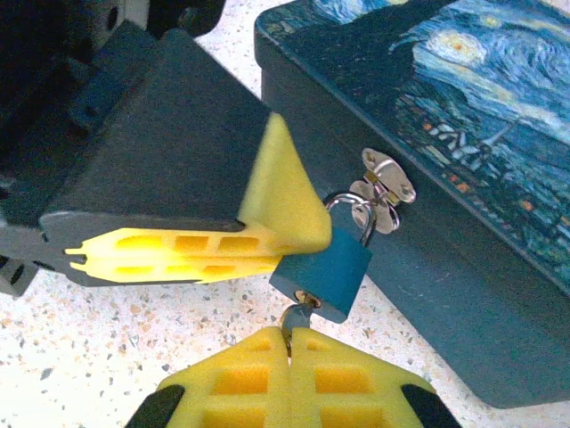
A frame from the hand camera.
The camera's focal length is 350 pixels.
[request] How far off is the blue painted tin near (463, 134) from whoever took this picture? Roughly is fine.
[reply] It's roughly 11 centimetres from the lens.
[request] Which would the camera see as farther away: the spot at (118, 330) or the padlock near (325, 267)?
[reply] The spot at (118, 330) is deeper.
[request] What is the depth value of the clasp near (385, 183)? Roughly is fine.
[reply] 12 centimetres or so.
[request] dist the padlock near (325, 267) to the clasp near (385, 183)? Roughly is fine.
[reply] Somewhere around 4 centimetres.
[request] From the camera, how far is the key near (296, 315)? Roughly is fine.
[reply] 10 centimetres or so.
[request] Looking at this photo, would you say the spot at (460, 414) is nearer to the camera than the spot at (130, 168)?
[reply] no
